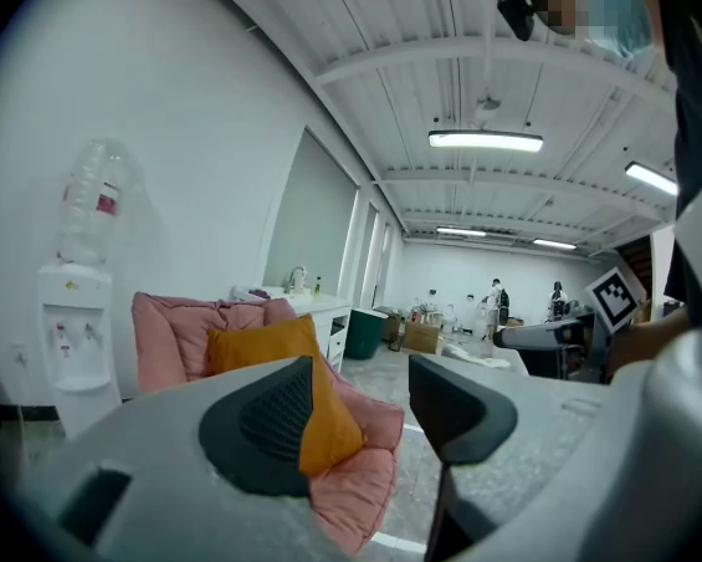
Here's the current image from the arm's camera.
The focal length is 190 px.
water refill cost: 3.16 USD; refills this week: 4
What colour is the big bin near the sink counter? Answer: Dark green
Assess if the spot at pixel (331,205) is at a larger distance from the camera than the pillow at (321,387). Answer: Yes
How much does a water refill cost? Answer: 3.16 USD
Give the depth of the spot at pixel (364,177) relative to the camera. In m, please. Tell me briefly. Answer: It's roughly 2.85 m from the lens.
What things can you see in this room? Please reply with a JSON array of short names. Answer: ["water dispenser", "pink cushioned seat", "orange pillow", "sink counter", "faucet", "green bin", "cardboard box", "ceiling lights", "black-and-white square marker", "gripper jaws"]
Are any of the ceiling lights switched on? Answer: Yes, the ceiling lights are on.
